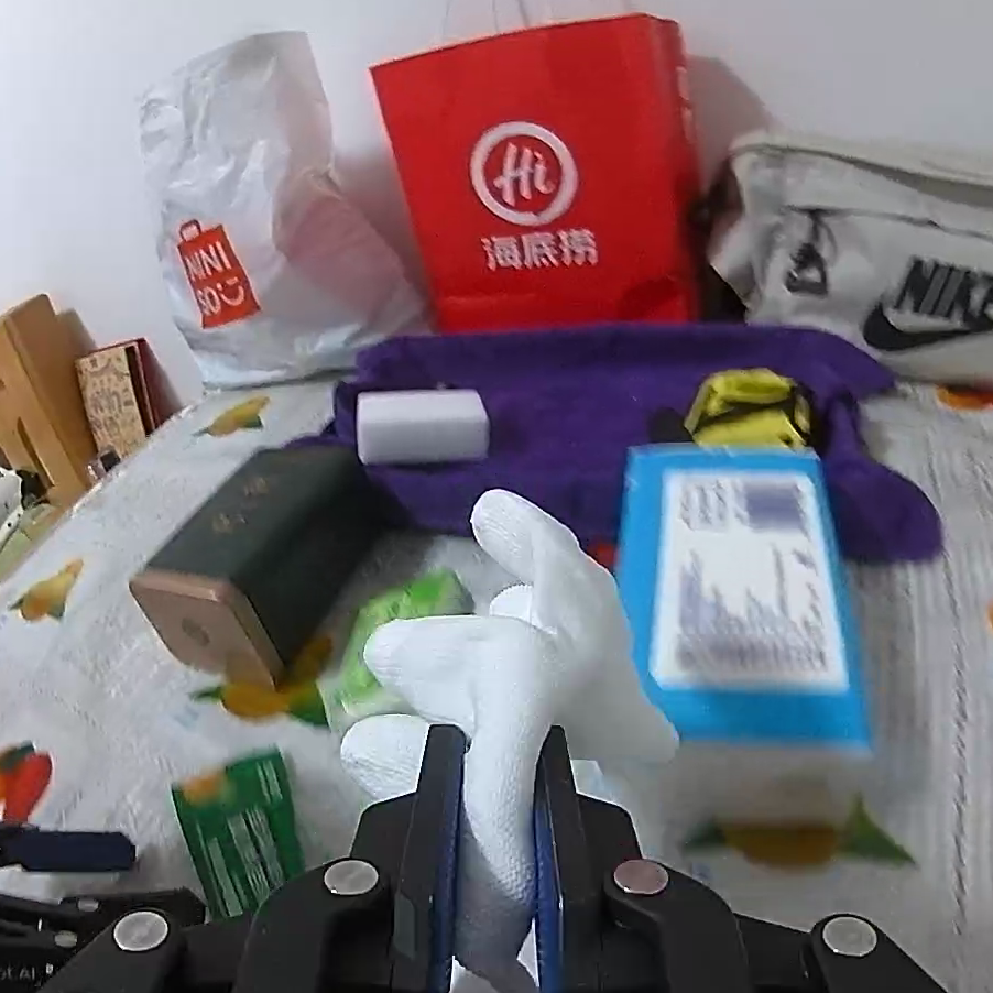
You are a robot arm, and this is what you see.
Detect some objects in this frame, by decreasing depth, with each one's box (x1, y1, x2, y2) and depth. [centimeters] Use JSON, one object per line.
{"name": "white plastic bag", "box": [141, 32, 423, 388], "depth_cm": 50.9}
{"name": "purple towel", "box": [325, 324, 942, 563], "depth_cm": 46.4}
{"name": "red paper bag", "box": [371, 13, 699, 331], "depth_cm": 45.2}
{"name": "white small box", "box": [356, 390, 489, 465], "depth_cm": 41.3}
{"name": "yellow and black object", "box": [684, 368, 816, 450], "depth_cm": 36.7}
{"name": "dark green box", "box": [130, 445, 385, 685], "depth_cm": 28.8}
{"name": "green packet", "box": [319, 569, 472, 732], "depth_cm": 26.8}
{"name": "green packet", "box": [171, 749, 304, 918], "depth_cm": 25.0}
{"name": "blue and white box", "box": [618, 446, 873, 823], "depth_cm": 22.8}

